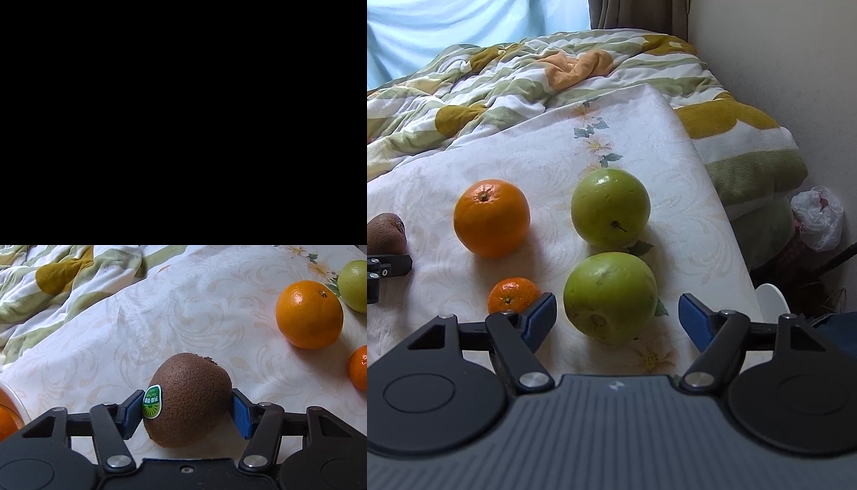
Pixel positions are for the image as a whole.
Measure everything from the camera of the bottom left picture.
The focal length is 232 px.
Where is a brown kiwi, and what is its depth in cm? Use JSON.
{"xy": [188, 400], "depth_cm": 12.6}
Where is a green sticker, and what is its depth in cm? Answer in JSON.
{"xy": [152, 401], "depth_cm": 13.0}
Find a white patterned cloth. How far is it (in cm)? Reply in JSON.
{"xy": [187, 299], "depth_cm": 21.3}
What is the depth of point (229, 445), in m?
0.14
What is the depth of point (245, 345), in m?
0.18
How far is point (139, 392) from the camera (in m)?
0.14
